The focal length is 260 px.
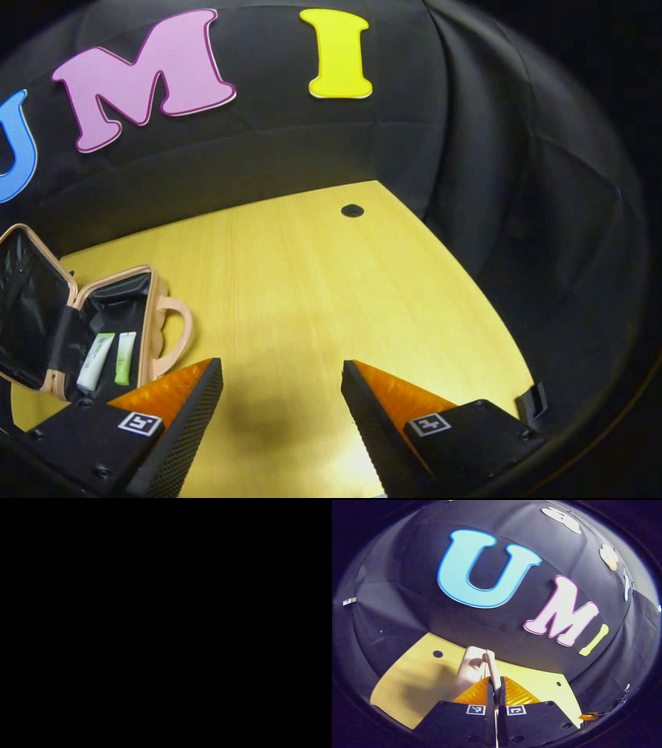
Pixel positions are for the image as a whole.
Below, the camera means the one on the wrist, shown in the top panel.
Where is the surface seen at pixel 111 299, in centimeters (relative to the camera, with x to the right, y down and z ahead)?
(-44.4, 11.4, 35.5)

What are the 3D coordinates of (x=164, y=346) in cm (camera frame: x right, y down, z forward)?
(-26.6, 18.1, 31.2)

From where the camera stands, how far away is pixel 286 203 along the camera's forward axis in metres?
0.635

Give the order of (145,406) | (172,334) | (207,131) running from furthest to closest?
(207,131), (172,334), (145,406)

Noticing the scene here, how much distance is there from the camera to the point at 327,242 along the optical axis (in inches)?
20.60

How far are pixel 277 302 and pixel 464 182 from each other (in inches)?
26.70

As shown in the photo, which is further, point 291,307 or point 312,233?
point 312,233

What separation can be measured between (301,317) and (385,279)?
6.63 inches

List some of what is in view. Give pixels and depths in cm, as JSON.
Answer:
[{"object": "black cloth wall", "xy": [260, 150], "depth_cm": 50.5}, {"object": "yellow wooden table", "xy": [314, 286], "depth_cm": 43.4}]

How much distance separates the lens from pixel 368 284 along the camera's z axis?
1.431 ft

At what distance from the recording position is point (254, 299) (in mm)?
407

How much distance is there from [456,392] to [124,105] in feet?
2.579

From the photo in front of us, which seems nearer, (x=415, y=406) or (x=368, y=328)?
(x=415, y=406)

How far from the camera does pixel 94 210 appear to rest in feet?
1.317

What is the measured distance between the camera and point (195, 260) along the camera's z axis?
1.572 ft

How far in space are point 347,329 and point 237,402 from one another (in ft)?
0.670

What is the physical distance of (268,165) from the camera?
1.784ft

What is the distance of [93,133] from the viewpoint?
0.268 meters
